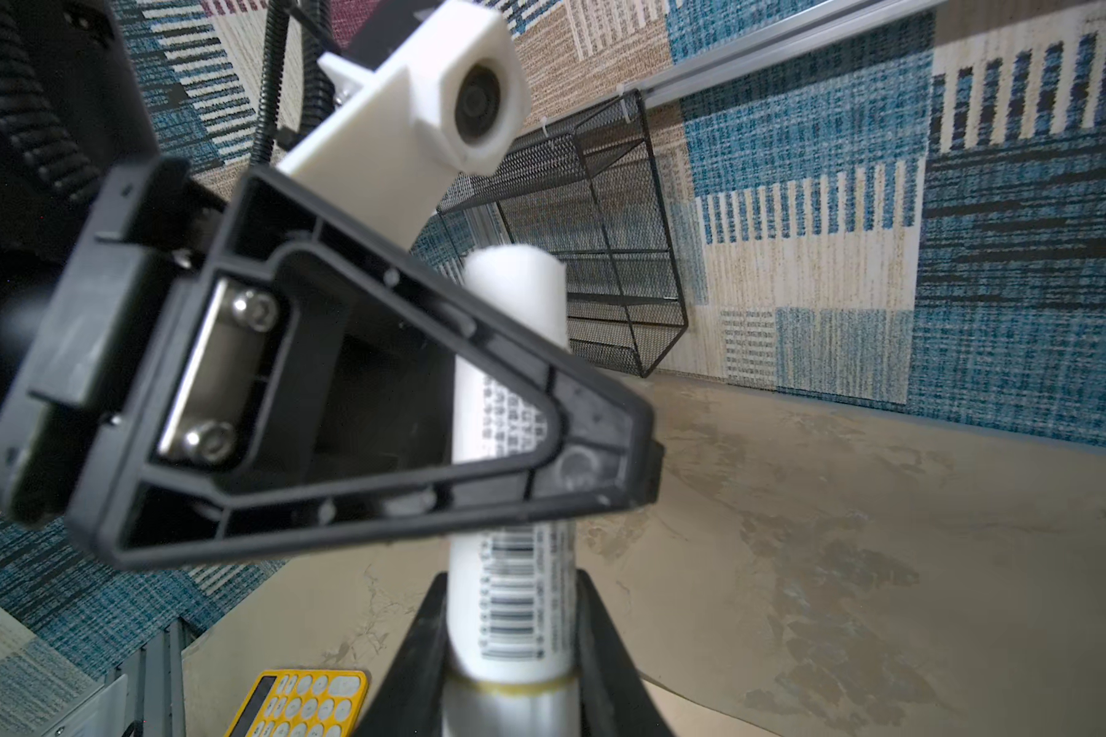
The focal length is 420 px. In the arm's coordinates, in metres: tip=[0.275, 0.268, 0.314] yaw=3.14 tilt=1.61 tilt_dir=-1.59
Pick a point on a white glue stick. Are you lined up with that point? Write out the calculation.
White glue stick: at (510, 686)
Going straight down, the gripper lands at: (505, 600)
Gap right in the image ≈ 0.005 m
Gap up in the image ≈ -0.026 m
Image right, in the arm's axes = (cos(yaw), sin(yaw)) = (cos(3.14), sin(3.14)) = (-1.000, 0.002)
Image up, in the arm's axes = (-sin(yaw), cos(yaw)) = (-0.002, -1.000)
Move = gap right · image right + gap up · image up = 0.005 · (-1.000, 0.002) + (-0.026) · (-0.002, -1.000) = (-0.005, 0.026) m
Target = tip + move = (0.275, 0.268) + (-0.005, 0.026) = (0.270, 0.294) m
Distance to move = √((-0.005)² + 0.026²) = 0.026 m
Lined up (within 0.02 m)? 0.026 ≥ 0.02, so no
